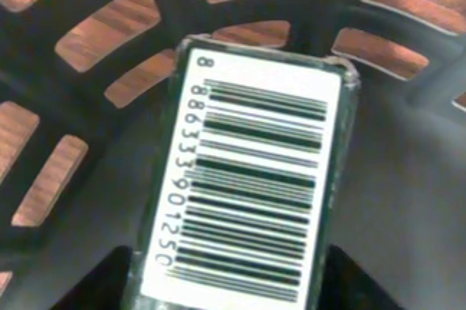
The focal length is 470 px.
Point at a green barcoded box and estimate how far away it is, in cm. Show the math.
Pixel: (248, 194)
Edge pixels: (151, 199), (327, 230)
Span in the image = √((327 - 151)² + (230 - 199)²) = 179 px
Physical span ≈ 2.2 cm
Depth = focal length · physical span / span in the image = 470 · 2.2 / 179 = 5.8 cm
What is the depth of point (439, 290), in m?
0.111
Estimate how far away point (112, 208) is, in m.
0.110
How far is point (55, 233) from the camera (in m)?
0.106
